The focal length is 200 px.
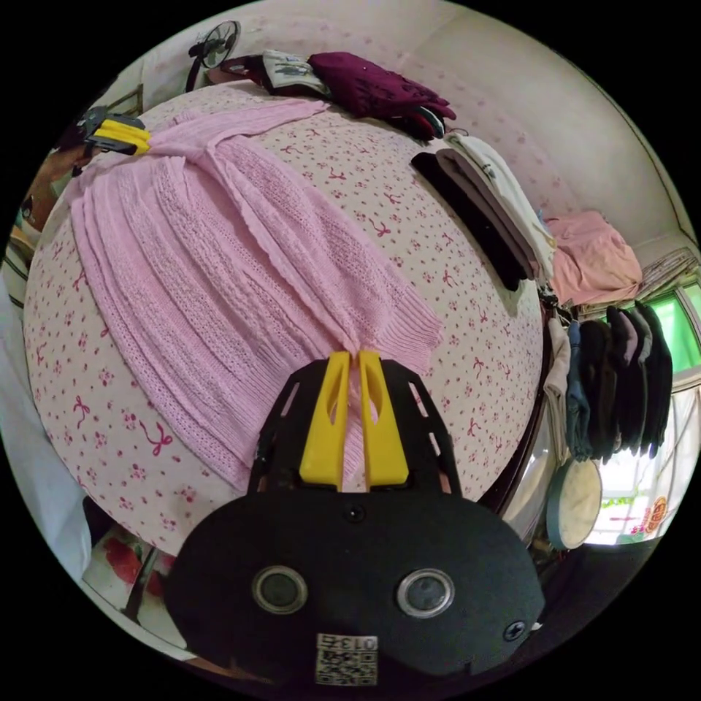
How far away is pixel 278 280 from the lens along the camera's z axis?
172 mm

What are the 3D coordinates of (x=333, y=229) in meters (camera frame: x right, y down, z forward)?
(-0.021, -0.138, 0.198)

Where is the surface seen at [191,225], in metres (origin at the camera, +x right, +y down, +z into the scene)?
(-0.153, -0.124, 0.135)

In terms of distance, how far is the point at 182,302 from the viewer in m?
0.135

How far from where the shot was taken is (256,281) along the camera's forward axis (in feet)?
0.527

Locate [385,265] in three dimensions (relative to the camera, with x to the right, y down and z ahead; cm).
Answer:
(4.1, -11.0, 23.2)

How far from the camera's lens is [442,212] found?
13.45 inches

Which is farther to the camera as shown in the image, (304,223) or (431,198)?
(431,198)

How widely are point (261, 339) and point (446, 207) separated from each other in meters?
0.468

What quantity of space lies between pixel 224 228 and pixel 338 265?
12.5cm

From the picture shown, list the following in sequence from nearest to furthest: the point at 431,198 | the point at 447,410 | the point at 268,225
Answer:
the point at 268,225 < the point at 447,410 < the point at 431,198

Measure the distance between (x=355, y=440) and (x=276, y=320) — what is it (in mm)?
132

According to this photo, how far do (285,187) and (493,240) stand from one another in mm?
434

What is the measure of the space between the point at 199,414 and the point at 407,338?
0.222m

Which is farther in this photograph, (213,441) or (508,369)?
(508,369)

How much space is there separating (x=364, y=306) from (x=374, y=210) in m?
0.182

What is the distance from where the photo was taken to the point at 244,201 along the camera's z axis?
0.160 m

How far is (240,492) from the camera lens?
0.475 feet

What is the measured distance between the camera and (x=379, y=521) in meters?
0.042

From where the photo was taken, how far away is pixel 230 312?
0.152 meters

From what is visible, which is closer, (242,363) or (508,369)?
(242,363)

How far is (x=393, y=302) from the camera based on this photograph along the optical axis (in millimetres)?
223

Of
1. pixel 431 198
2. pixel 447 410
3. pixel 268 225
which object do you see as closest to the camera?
pixel 268 225
